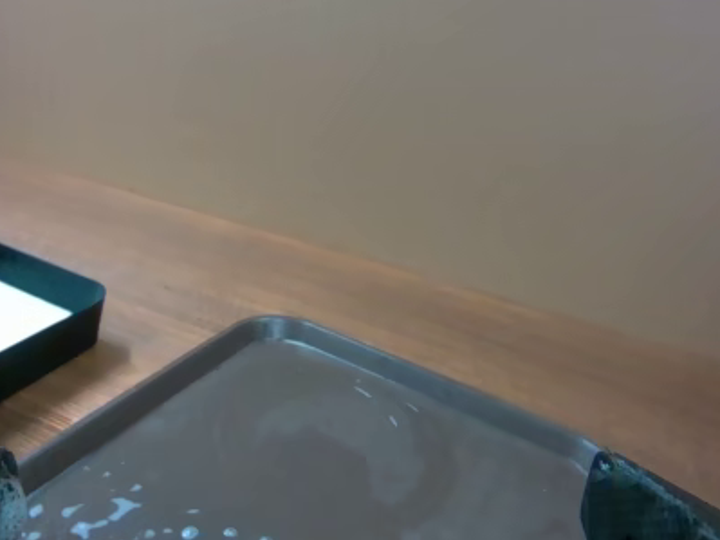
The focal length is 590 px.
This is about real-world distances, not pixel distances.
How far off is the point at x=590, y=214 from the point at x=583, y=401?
Approximately 0.188 m.

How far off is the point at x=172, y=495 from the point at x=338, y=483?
Approximately 0.096 m.

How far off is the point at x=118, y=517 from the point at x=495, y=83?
Approximately 0.472 m.

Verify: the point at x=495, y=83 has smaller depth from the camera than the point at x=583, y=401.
No

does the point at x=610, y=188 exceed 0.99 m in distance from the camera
No

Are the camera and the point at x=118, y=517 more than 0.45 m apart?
No

